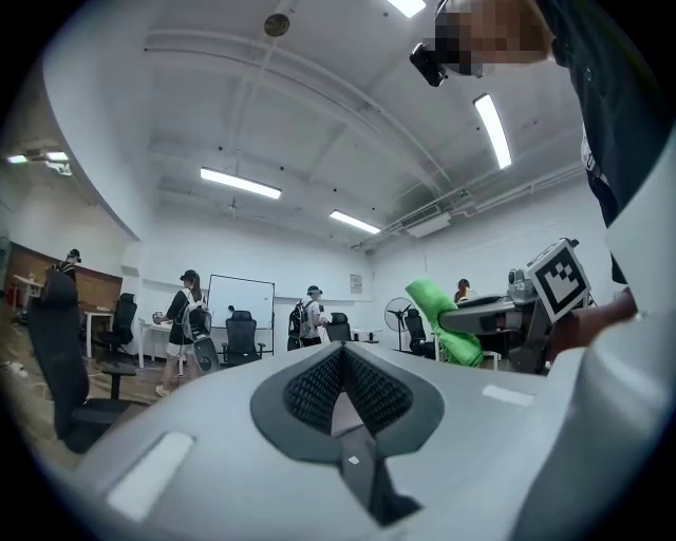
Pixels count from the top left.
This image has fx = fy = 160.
Checking the spot at pixel (404, 347) against the spot at pixel (314, 176), the one with less depth is the spot at pixel (314, 176).
The range from the camera to the spot at pixel (218, 260) is 2.65 metres.
As far as I can tell, the spot at pixel (292, 183) is 2.61 metres from the camera.
From the viewpoint of this photo, the spot at pixel (431, 168) is 2.36 metres away.
Between the spot at pixel (419, 244) and the spot at pixel (209, 253), the lens is nearest to the spot at pixel (209, 253).
